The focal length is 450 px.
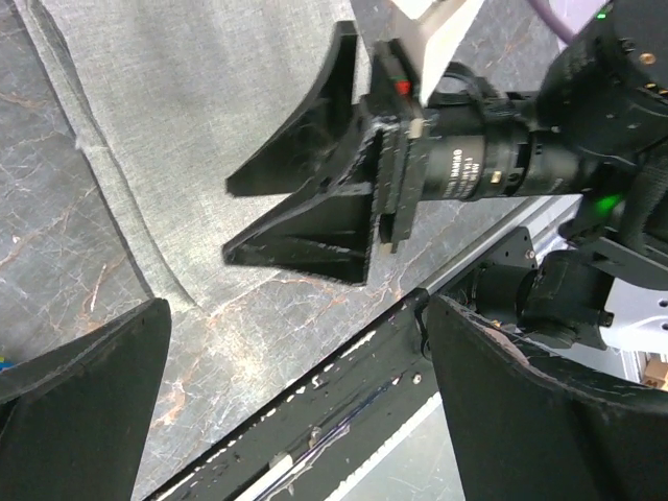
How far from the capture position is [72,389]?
0.082 m

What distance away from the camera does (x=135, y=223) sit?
314mm

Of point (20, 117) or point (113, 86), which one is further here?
point (113, 86)

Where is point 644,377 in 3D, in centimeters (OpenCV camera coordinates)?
(52.3, 21.5, 79.5)

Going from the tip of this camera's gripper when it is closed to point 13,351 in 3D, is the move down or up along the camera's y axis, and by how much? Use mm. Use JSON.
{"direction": "down", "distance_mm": 46}

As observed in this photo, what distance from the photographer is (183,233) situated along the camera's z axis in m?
0.334

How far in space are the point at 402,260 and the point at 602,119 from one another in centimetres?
28.4

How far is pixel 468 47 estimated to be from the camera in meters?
0.497

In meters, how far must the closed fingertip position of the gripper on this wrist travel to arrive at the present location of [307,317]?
0.258

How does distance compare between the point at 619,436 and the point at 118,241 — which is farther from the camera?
the point at 118,241

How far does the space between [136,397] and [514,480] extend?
3.56 inches

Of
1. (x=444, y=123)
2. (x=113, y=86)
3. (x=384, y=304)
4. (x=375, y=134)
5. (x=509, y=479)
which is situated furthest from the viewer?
(x=384, y=304)

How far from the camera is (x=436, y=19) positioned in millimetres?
181

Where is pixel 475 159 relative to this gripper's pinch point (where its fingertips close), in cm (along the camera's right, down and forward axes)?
(8.1, -6.4, 7.7)

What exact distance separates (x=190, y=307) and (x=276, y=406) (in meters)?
0.122

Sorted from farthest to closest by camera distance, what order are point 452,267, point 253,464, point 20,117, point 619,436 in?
point 452,267
point 253,464
point 20,117
point 619,436

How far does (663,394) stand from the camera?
7.8 cm

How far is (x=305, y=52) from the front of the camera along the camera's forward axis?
38.3 cm

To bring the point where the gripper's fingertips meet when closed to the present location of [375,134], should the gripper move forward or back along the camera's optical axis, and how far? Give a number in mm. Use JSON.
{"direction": "forward", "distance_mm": 33}

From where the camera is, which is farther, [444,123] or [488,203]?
[488,203]

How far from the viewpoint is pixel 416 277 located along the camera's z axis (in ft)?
1.569

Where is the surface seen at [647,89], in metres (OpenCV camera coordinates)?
(0.111, -0.058, 0.168)

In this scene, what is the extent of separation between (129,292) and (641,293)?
0.400m

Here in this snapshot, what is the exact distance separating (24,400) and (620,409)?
89mm

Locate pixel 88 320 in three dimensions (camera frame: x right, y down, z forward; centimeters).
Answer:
(-17.1, 4.9, 30.0)

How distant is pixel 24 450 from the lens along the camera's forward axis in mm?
68

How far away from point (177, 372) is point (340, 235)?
0.635ft
